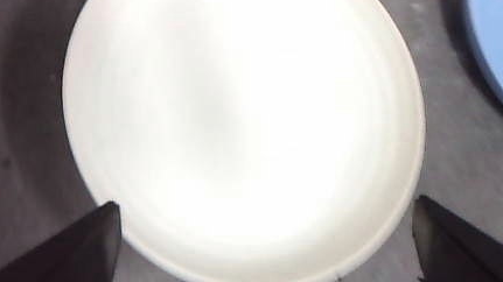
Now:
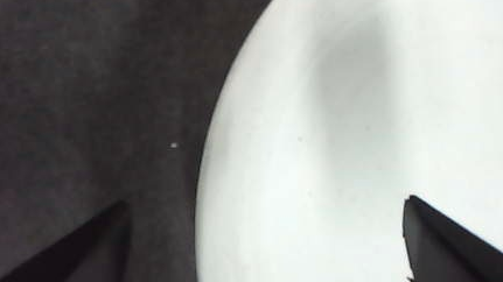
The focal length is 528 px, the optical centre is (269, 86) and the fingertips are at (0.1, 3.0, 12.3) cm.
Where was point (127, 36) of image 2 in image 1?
[20, 18]
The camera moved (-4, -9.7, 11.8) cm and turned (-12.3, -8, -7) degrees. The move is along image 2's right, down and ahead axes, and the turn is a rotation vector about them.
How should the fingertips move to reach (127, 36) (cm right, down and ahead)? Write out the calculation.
In image 1: (20, 18)
Lens distortion: small
Without the rotation = (20, 18) rotated by (12.3, 8, 7) degrees = (111, -121)
Disparity in y = -121 - 36 = -157 px
Pixels from centre = -121 - 86 = -207 px
Depth = (focal length * move down - pixels from centre * move ahead) / disparity = (528 * (-9.7) - (-207) * 11.8) / (-157) = (-5121.6 - (-2442.6)) / (-157) = -2679 / (-157) = 17.1 cm
Right of the camera = (x - centre x) * depth / focal length = (127 - 269) * 17.1 / 528 = -4.6 cm
Down from the camera = (y - centre y) * depth / focal length = (36 - 86) * 17.1 / 528 = -1.6 cm
From the fingertips = (right, down, depth) - fingertips = (-4.6, -1.6, 17.1) - (0.1, 3.0, 12.3) = (-4.7, -4.6, 4.8) cm
Would closing now pinch that exact spot? no
